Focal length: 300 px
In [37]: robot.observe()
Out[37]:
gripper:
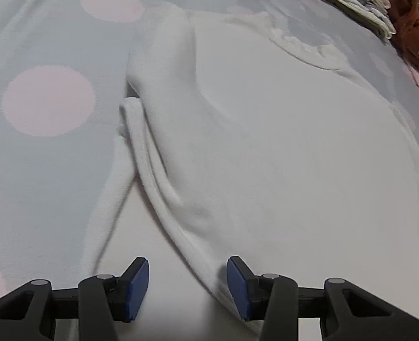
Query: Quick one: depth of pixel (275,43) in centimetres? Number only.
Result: 36.0
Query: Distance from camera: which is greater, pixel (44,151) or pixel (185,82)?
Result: pixel (185,82)
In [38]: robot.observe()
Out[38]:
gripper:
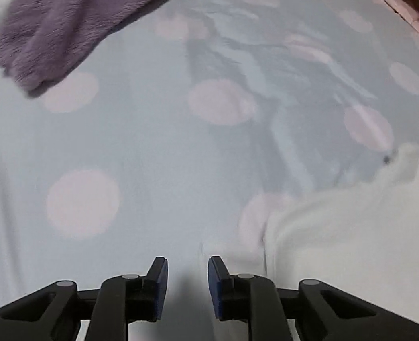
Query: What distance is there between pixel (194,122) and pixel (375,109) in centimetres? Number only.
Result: 23.6
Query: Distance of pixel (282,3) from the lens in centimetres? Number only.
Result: 45.0
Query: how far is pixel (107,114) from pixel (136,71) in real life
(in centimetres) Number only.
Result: 7.4
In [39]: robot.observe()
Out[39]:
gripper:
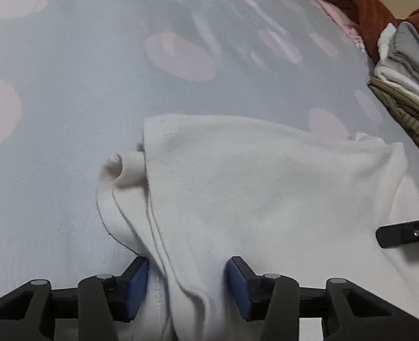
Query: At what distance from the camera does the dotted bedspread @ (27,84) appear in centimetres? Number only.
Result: 16.8
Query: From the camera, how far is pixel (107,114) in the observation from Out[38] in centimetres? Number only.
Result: 30.2
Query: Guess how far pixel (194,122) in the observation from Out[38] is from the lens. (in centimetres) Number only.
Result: 30.4
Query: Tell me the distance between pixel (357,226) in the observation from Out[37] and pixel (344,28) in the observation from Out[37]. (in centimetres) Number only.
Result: 48.7
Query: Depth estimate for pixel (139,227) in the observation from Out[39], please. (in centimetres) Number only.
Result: 13.9
